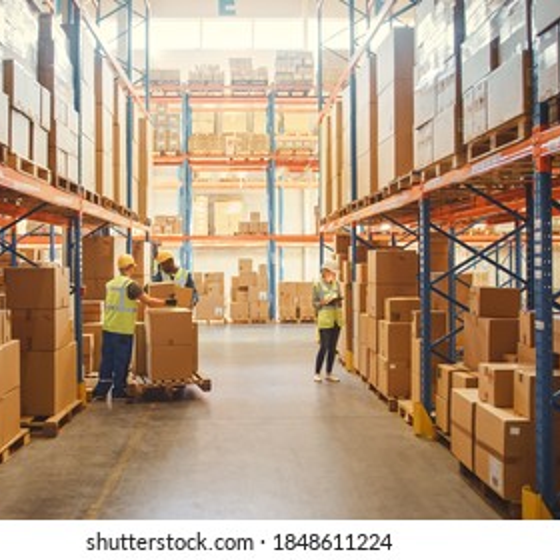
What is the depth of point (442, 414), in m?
6.127
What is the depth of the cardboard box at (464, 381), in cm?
560.2
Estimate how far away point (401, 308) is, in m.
7.656
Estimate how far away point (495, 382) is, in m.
4.680
